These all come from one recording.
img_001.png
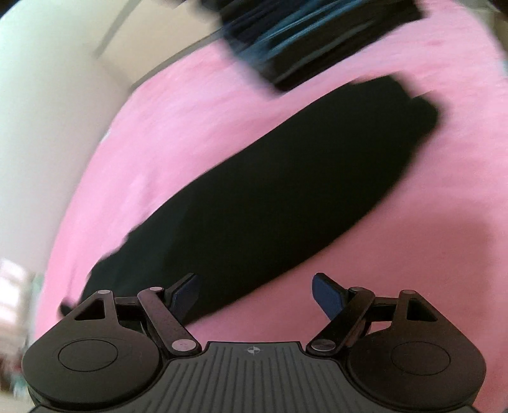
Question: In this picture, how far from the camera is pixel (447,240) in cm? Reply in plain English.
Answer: Close to 10.9 cm.

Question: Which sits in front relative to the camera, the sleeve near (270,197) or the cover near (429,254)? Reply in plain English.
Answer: Should be the cover.

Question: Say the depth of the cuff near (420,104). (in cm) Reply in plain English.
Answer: Its depth is about 14.6 cm.

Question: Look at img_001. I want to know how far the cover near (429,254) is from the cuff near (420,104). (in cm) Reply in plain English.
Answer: Estimated: 13.0 cm.

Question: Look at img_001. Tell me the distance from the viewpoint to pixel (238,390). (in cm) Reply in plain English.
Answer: Its depth is about 4.1 cm.

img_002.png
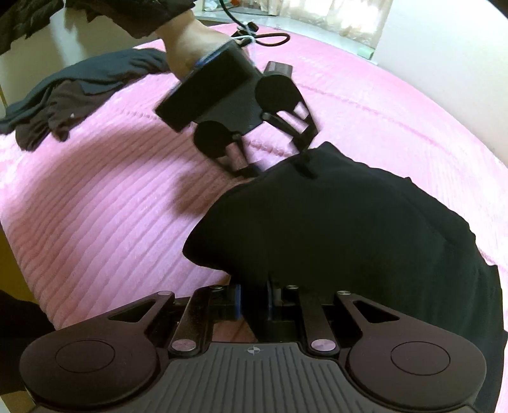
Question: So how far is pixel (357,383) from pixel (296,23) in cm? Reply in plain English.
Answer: Approximately 190.3 cm.

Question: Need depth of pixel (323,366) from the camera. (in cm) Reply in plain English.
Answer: The camera is 4.8 cm from pixel (323,366).

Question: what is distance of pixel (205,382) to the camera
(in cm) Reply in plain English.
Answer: Roughly 4.3 cm from the viewpoint.

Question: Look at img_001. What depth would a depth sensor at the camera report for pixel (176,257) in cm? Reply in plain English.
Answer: Roughly 24.6 cm.

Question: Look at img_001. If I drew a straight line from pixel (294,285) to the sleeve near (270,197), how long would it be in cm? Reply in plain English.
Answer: Around 8.1 cm, point to point.

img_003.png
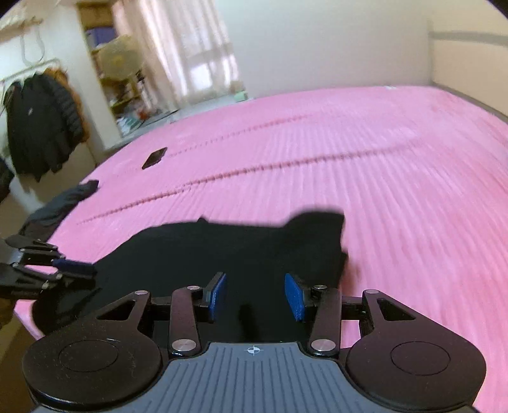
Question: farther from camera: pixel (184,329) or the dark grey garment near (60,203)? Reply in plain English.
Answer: The dark grey garment near (60,203) is the farther one.

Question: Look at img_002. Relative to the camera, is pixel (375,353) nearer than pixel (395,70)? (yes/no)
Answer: Yes

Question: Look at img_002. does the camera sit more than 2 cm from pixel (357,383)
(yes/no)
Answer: Yes

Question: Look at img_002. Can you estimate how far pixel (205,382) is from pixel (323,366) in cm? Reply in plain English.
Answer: About 2.9 cm, straight-line.

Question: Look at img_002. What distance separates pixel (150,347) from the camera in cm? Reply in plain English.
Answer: 5.2 cm or so.

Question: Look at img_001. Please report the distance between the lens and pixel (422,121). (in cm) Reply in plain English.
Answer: Its depth is about 14.2 cm.

